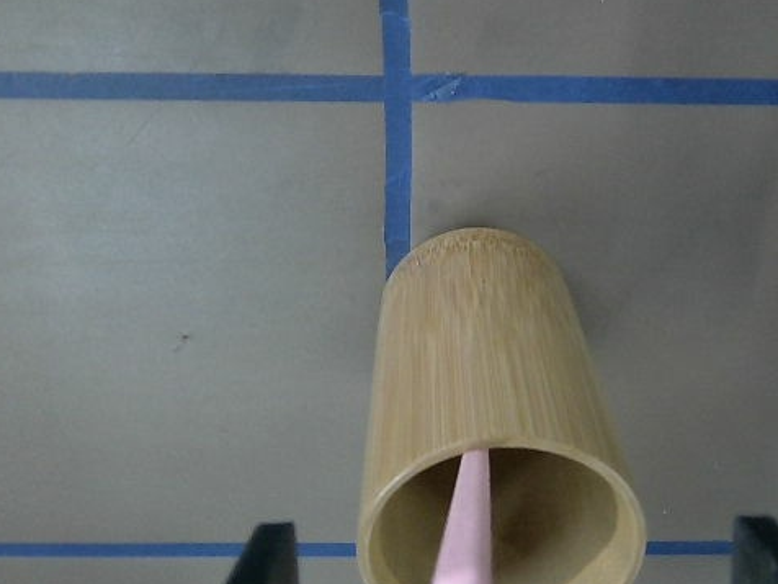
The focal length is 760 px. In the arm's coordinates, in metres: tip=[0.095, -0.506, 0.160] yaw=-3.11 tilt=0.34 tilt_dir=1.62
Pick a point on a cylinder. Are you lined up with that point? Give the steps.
Cylinder: at (481, 355)
Spot straight below the gripper: (495, 390)
Gap right in the image ~ -0.003 m
Gap up in the image ~ 0.000 m
Image right, in the arm's axes = (cos(yaw), sin(yaw)) = (cos(-3.11), sin(-3.11)) = (-1.000, -0.032)
Image up, in the arm's axes = (-sin(yaw), cos(yaw)) = (0.032, -1.000)
Move = gap right * image right + gap up * image up = -0.003 * (-1.000, -0.032) + 0.000 * (0.032, -1.000) = (0.003, 0.000) m
New position = tip + move = (0.095, -0.506) + (0.003, 0.000) = (0.098, -0.506) m
Length of the move = sqrt(0.003**2 + 0.000**2) = 0.003 m
Lined up (within 0.02 m)? 0.003 < 0.02, so yes
